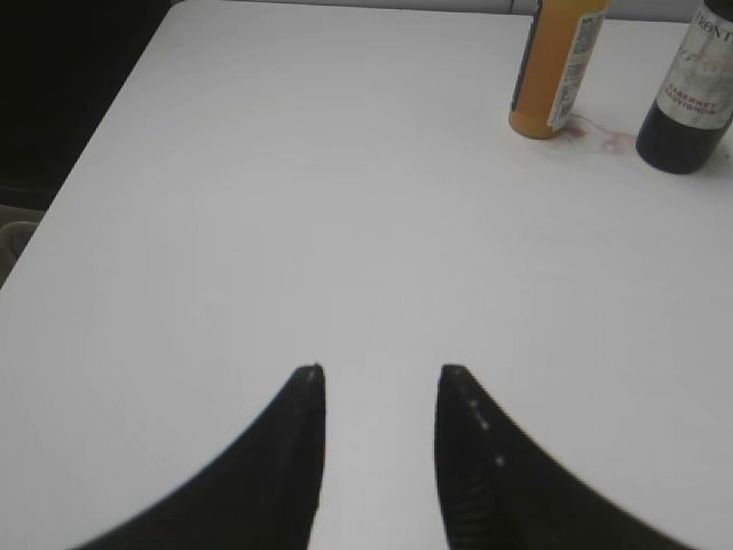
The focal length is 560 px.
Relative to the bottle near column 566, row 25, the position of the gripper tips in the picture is lower.
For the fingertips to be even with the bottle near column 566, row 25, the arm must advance 0.355 meters.
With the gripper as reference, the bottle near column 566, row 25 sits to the right.
